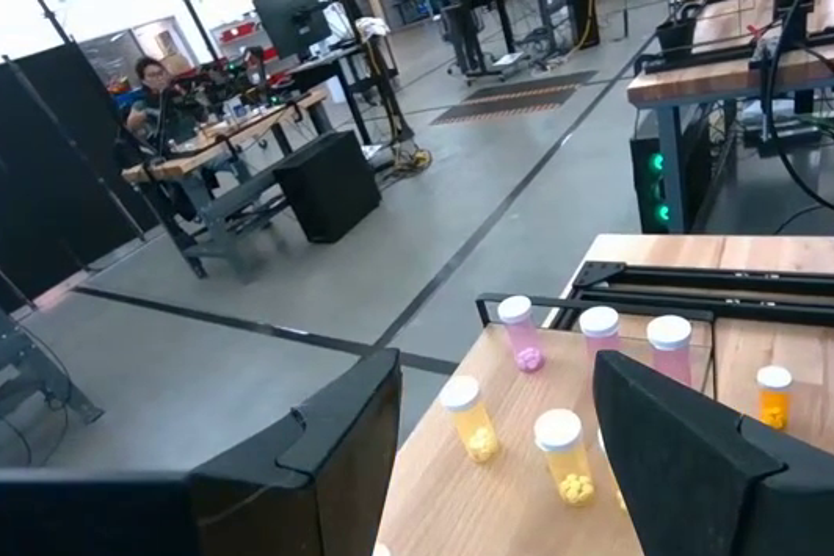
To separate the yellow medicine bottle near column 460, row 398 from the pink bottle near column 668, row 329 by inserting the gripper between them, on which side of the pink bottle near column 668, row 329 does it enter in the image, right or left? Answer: left
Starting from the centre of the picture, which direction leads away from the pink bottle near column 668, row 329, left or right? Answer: left
